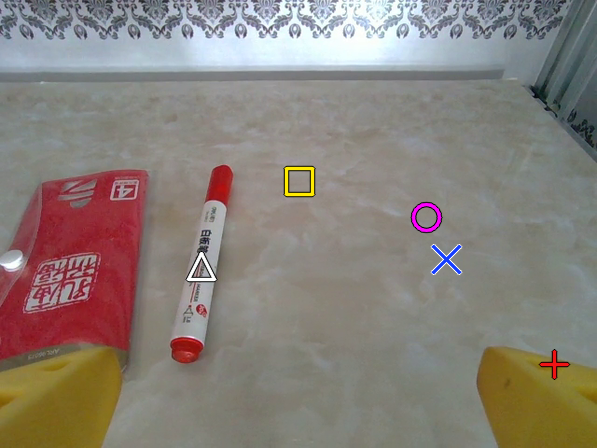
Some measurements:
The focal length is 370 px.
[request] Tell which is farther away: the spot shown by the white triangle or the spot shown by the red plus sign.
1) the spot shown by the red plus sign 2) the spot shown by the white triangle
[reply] 2)
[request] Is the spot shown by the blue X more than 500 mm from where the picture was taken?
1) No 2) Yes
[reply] 1)
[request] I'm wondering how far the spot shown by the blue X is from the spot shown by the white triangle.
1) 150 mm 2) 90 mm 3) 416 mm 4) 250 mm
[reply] 1)
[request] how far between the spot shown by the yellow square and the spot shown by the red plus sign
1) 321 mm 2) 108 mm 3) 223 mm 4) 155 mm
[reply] 3)
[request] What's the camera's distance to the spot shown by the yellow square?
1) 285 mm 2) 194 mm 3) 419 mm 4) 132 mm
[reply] 1)
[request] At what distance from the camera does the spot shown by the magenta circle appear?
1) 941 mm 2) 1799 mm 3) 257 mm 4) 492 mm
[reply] 3)
